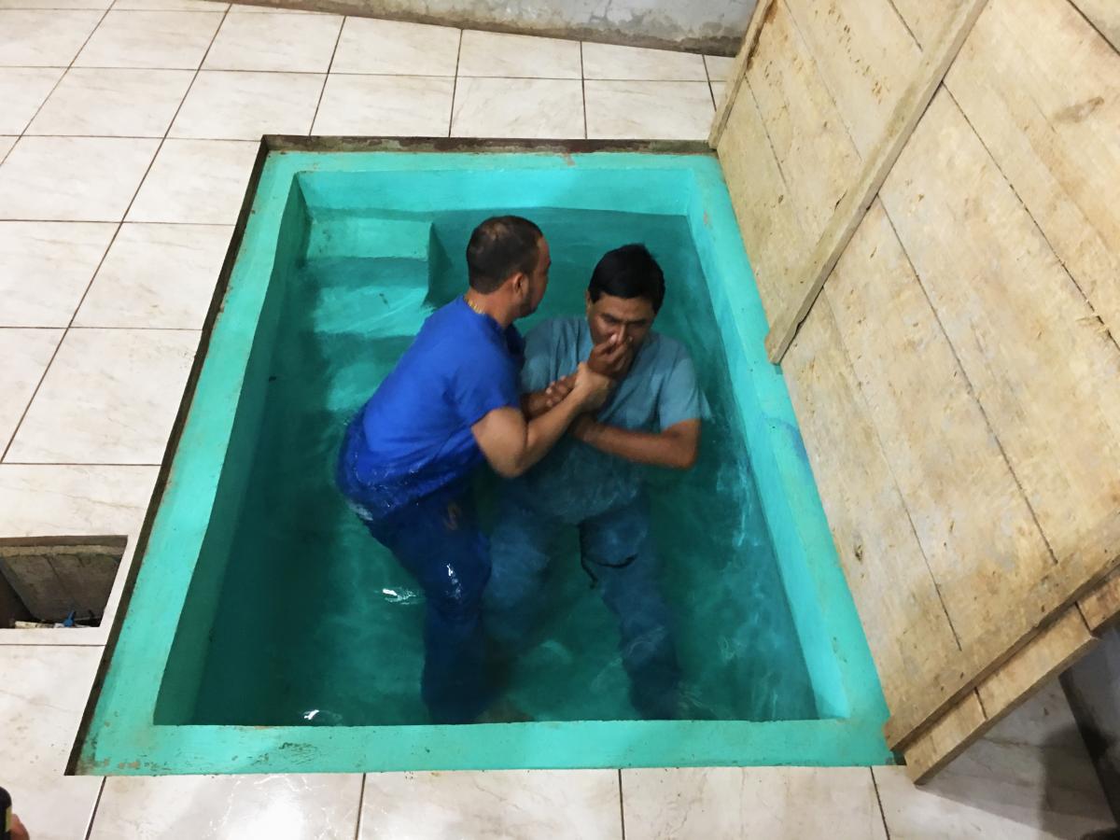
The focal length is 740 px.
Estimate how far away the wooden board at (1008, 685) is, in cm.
125.8
